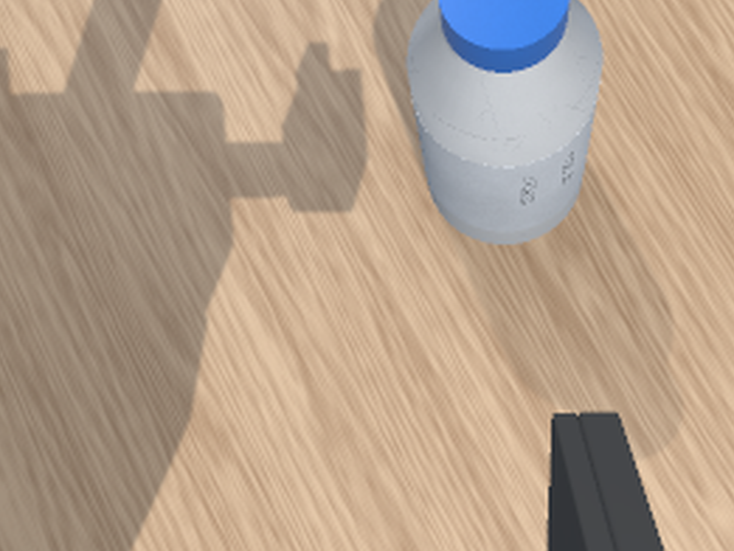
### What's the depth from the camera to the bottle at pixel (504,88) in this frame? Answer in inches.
12 in

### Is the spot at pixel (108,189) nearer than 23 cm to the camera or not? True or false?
False

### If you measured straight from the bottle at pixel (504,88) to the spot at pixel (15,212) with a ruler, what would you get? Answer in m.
0.19 m

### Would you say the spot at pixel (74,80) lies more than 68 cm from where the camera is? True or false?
False

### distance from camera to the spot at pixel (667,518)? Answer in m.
0.38 m

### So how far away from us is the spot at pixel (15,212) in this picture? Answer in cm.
43 cm

